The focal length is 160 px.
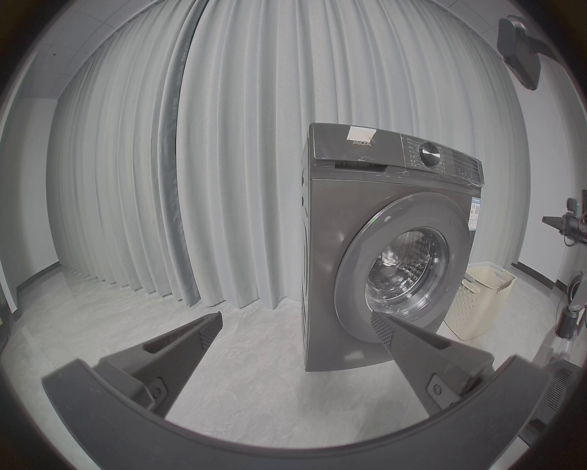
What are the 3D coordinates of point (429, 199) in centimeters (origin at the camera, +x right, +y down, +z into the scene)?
(32.3, -8.3, 29.7)

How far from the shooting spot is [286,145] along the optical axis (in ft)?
2.377

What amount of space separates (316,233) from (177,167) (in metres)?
0.770

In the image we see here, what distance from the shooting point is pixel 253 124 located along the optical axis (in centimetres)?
62.7

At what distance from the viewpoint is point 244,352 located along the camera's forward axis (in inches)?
24.30

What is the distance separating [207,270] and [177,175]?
1.807 ft

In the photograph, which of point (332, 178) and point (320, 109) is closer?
point (332, 178)

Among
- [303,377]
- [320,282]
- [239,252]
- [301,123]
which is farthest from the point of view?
[239,252]

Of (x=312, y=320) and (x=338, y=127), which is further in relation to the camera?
(x=312, y=320)

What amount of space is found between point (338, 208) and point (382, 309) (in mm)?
387

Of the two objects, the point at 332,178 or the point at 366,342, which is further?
the point at 366,342

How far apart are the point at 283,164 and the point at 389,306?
2.521 ft

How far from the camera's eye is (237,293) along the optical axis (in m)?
0.883

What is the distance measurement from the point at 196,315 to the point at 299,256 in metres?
0.739

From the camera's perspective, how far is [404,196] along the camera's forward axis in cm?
32.1

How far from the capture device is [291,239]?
2.804 ft

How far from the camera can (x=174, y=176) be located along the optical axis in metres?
0.715

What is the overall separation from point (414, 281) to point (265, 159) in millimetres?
816

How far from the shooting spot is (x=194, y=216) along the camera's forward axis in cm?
75.2

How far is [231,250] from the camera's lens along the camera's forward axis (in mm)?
809

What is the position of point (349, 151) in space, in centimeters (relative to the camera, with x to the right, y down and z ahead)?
(11.7, -17.1, 29.3)

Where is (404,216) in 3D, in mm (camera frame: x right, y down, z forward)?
(253, -41, 312)

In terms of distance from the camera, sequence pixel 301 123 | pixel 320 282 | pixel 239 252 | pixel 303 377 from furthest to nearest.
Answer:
pixel 239 252
pixel 301 123
pixel 303 377
pixel 320 282
